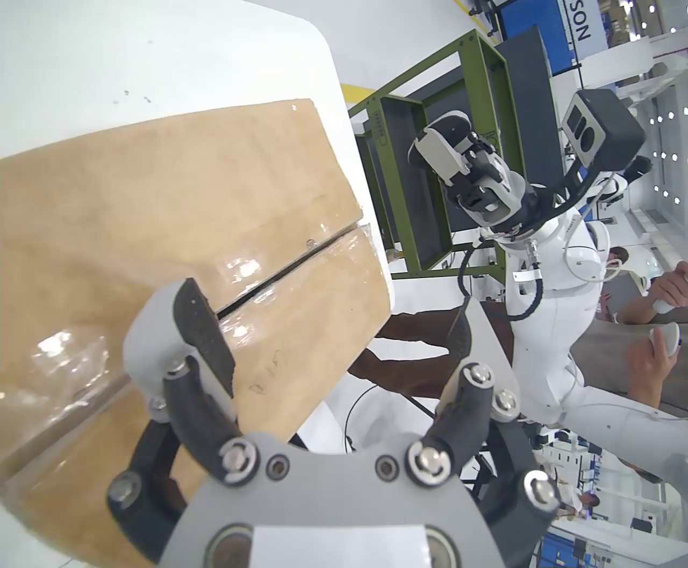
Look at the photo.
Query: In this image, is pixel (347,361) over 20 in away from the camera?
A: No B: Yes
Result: A: No
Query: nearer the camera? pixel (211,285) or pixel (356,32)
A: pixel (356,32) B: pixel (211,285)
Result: B: pixel (211,285)
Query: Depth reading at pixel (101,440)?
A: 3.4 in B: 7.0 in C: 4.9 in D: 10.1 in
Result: C: 4.9 in
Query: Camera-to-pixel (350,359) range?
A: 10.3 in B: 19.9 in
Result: A: 10.3 in
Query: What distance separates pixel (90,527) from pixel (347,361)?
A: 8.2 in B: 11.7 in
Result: A: 8.2 in
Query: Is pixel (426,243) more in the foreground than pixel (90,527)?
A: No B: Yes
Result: A: No
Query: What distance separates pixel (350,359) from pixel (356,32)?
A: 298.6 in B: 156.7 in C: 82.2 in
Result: C: 82.2 in
